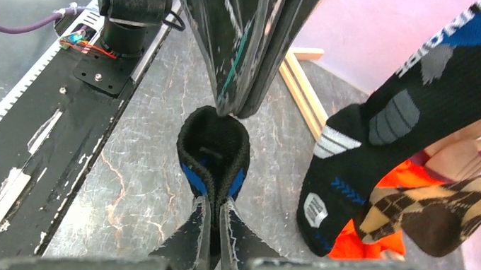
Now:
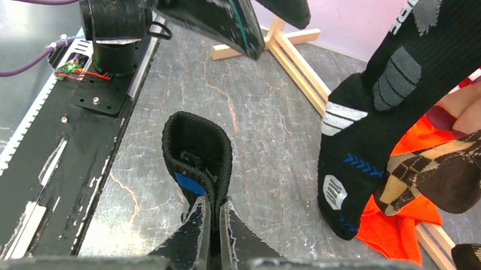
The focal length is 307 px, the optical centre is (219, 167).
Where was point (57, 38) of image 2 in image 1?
[67, 5]
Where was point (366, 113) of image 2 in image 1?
[359, 143]
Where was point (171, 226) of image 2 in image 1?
[154, 216]
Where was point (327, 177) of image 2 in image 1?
[311, 195]
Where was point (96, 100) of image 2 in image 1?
[98, 76]
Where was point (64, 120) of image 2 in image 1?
[63, 91]
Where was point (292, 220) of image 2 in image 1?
[270, 228]
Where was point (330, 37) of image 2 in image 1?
[332, 60]
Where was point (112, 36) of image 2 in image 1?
[128, 17]
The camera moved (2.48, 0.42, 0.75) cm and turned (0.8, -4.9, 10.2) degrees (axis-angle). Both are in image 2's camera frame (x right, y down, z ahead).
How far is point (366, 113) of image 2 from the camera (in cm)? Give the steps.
In image 1: (359, 143)
Lens distortion: small
With the camera's turn undone = (359, 143) rotated by (-0.8, 4.9, -10.2) degrees = (385, 119)
Shift in x = 385 - 366 = 19 px
Pixels from centre = 385 - 219 = 166 px
Depth = (focal length × move right - pixels from centre × move ahead) / shift = (307 × 2.48 - 166 × 0.75) / 19 = (761.36 - 124.5) / 19 = 636.86 / 19 = 33.5 cm
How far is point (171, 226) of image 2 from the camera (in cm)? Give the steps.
In image 1: (154, 216)
Lens distortion: small
With the camera's turn undone = (154, 216) rotated by (-0.8, 4.9, -10.2) degrees = (191, 228)
Shift in x = 191 - 171 = 20 px
Pixels from centre = 191 - 219 = -28 px
Depth = (focal length × move right - pixels from centre × move ahead) / shift = (307 × 2.48 - (-28) × 0.75) / 20 = (761.36 - (-21)) / 20 = 782.36 / 20 = 39.1 cm
